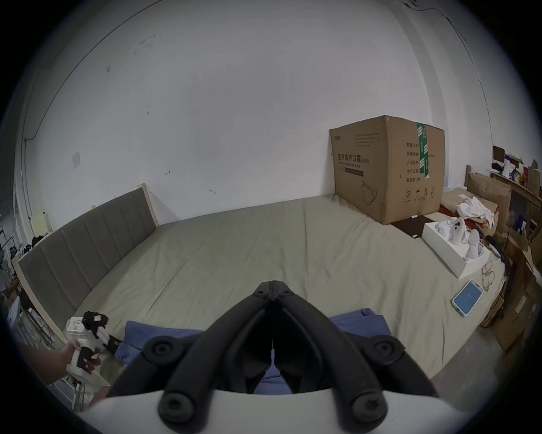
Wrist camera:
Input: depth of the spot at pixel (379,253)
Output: ~471 millimetres
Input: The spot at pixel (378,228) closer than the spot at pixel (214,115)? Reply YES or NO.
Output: YES
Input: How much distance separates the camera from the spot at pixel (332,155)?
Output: ~1089 millimetres
